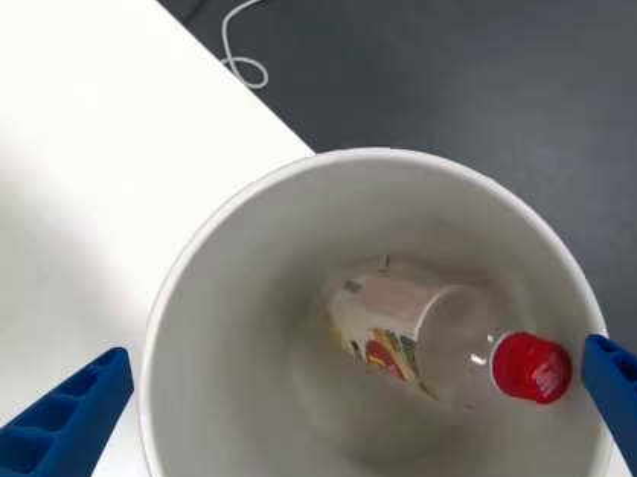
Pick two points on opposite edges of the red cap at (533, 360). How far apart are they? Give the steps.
Actual size ≈ 2.8 cm
Edges: (522, 396), (541, 338)
Size in the image = √((541 - 522)² + (396 - 338)²) = 61 px
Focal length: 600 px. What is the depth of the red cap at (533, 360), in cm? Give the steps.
Depth = focal length · actual size / size in the image = 600 · 2.8 / 61 = 27.5 cm
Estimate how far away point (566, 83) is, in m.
1.295
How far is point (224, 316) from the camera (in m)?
0.341
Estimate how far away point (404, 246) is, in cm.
41.6
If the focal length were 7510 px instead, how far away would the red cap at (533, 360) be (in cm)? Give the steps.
Depth = focal length · actual size / size in the image = 7510 · 2.8 / 61 = 344.7 cm
